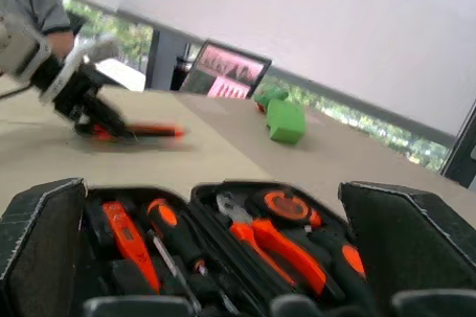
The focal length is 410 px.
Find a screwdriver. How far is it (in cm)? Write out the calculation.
Location: (130, 240)
Opposite edges: (121, 252), (144, 241)
Apparent size = sqrt((144 - 121)^2 + (252 - 241)^2) = 25 px
Physical size: about 1.9 cm
Distance = focal length * physical size / apparent size = 410 * 1.9 / 25 = 31.2 cm
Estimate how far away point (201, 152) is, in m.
0.555
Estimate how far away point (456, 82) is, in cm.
80.9
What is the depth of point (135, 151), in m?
0.509
